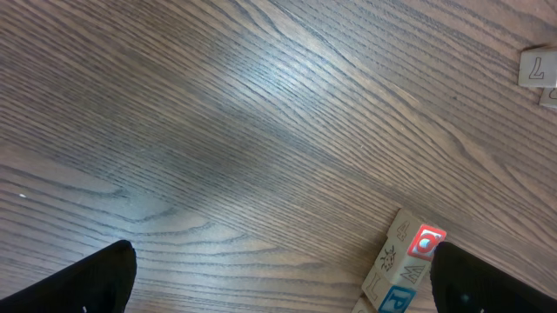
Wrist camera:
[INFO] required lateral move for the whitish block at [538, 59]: right
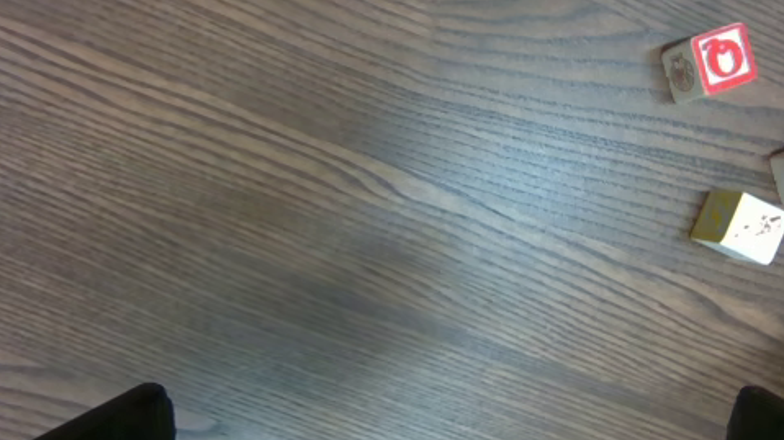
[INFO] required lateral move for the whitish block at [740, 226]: right
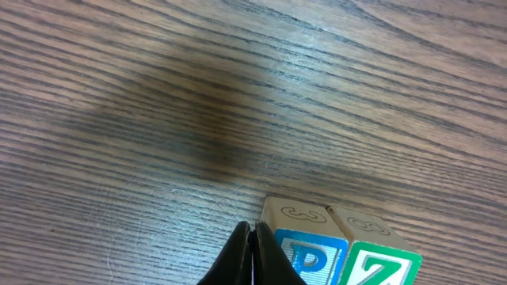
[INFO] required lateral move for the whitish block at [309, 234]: right
